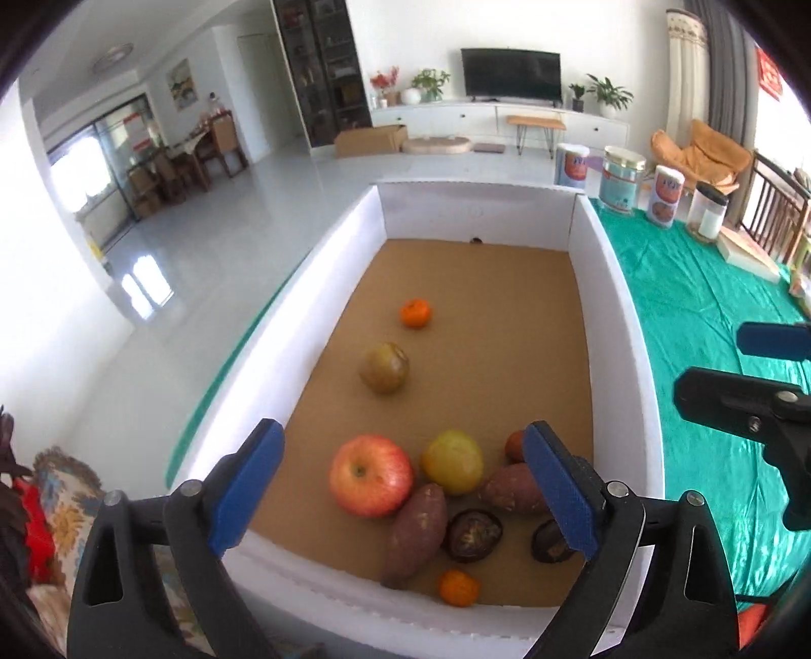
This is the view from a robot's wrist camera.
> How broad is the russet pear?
Approximately 4.7 cm
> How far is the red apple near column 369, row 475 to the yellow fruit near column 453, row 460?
Approximately 6.0 cm
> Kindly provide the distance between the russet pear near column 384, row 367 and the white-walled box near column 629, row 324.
Approximately 21.0 cm
